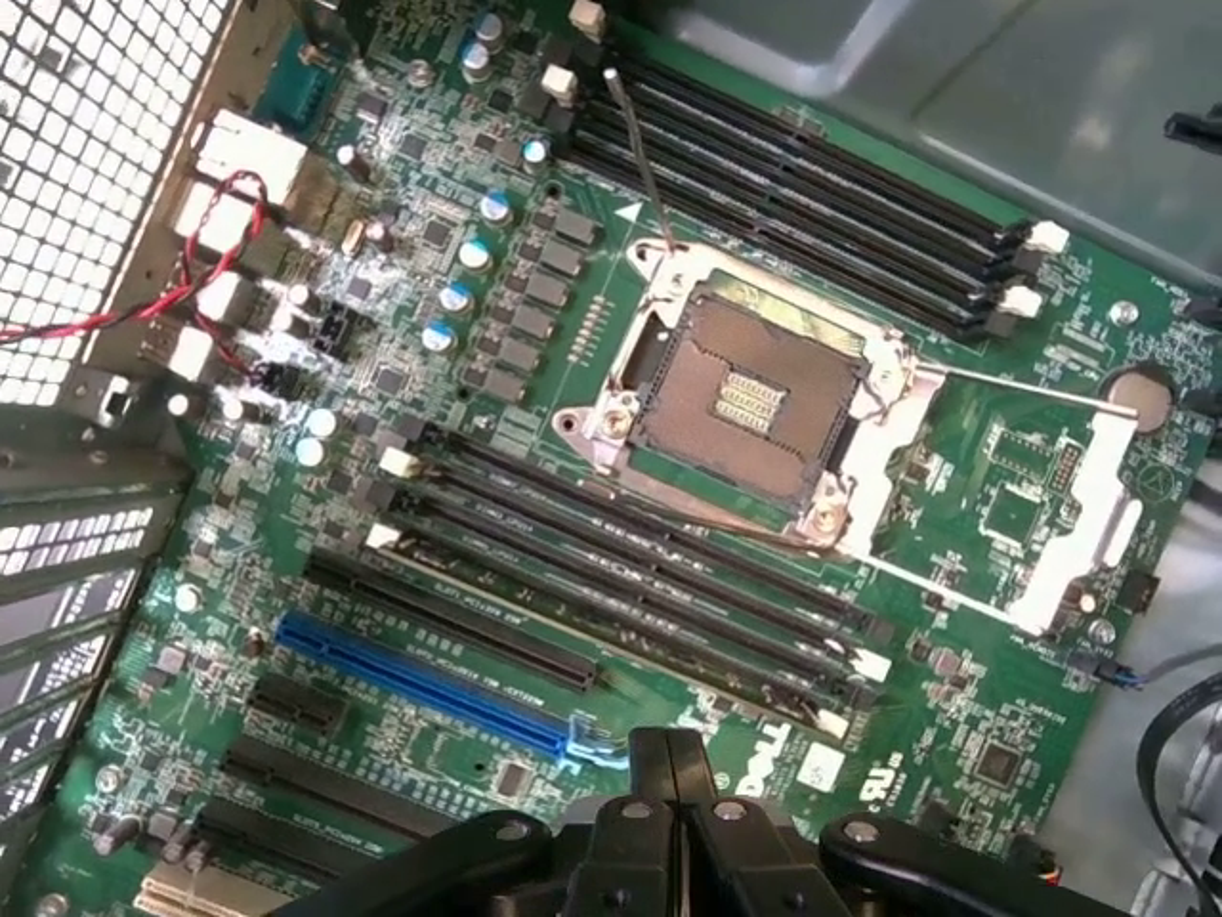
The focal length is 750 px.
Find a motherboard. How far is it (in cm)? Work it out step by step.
Pixel: (799, 463)
Edges: (178, 428), (1111, 654)
Size in pixels = sqrt((1111 - 178)**2 + (654 - 428)**2) = 960 px
Physical size ~ 30.0 cm
Depth = focal length * physical size / size in pixels = 750 * 30.0 / 960 = 23.4 cm
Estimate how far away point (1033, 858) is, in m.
0.23
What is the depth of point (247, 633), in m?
0.23
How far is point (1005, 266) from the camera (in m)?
0.22
